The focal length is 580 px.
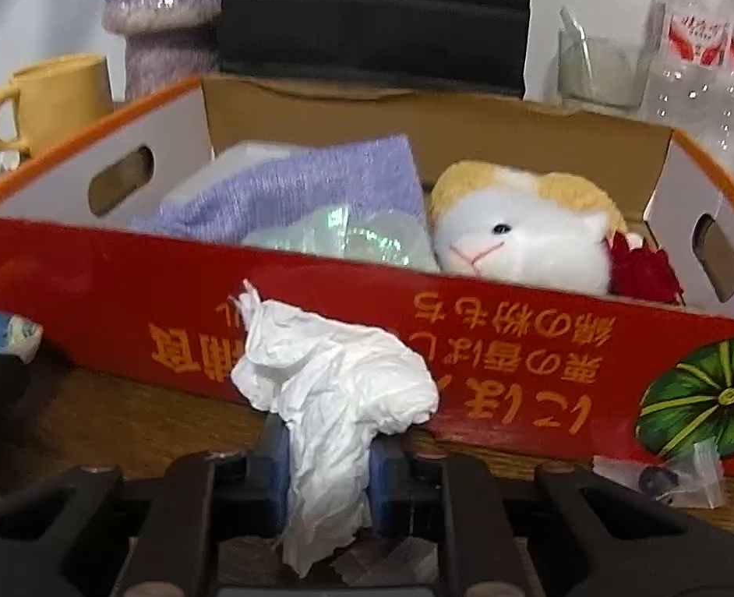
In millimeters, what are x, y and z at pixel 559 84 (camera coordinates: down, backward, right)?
(-183, -458, 169)

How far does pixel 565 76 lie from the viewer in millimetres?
452

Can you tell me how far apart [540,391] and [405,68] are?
327 mm

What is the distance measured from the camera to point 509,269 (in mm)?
189

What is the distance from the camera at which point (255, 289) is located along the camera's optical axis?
172mm

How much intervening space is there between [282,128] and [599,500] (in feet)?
1.130

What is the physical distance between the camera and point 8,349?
0.586ft

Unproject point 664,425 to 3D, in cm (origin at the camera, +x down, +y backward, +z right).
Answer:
(4.2, -17.2, 10.0)

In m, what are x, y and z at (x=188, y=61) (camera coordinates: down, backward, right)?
(-0.222, -0.492, -0.164)

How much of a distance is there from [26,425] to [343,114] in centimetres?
26.9

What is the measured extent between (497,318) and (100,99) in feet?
1.427

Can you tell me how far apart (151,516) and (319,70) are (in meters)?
0.430

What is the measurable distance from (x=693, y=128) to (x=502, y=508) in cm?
48.3

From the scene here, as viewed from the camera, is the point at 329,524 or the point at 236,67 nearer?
the point at 329,524

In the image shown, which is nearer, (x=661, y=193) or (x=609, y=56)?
(x=661, y=193)

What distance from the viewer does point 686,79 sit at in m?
0.414

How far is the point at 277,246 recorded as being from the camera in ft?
0.641

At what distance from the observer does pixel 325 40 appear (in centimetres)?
43.1

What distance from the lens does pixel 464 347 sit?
0.171 metres

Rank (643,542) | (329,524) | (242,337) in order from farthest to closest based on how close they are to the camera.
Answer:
(242,337)
(329,524)
(643,542)

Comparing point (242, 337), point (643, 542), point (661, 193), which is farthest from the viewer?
point (661, 193)

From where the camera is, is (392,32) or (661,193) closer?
(661,193)

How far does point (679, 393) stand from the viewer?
0.163m
